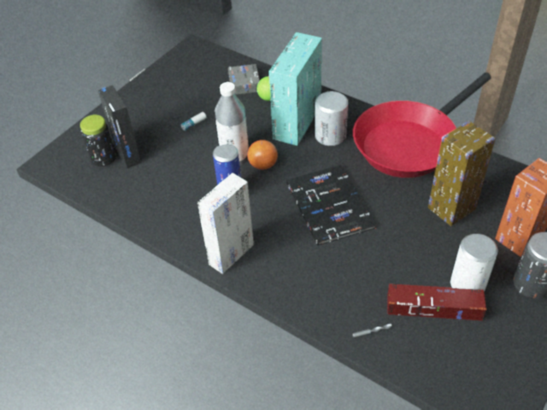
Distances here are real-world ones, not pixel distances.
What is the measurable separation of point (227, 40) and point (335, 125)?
2.036 m

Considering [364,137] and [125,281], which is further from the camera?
[125,281]

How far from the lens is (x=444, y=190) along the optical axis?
137.1 centimetres

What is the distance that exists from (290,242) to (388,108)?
0.452 m

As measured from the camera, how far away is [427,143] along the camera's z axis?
1.578 metres

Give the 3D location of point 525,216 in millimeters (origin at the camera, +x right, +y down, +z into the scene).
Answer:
(482, 22, 1284)

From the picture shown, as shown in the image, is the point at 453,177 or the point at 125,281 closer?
the point at 453,177

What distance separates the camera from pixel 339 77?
10.478 ft

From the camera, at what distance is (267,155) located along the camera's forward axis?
1.506m

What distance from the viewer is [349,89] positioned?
10.272ft

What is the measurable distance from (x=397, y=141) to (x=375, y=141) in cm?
5.2

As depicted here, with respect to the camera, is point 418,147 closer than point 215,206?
No

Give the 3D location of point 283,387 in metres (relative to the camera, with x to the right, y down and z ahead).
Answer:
(0.031, 0.584, 2.146)

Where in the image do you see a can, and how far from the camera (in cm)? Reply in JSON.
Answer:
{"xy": [474, 262], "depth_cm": 121.0}

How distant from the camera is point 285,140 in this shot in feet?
5.254

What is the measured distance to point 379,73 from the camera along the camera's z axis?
3.204m

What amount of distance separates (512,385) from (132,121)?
1060 millimetres

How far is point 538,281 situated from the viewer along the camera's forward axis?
1.241m
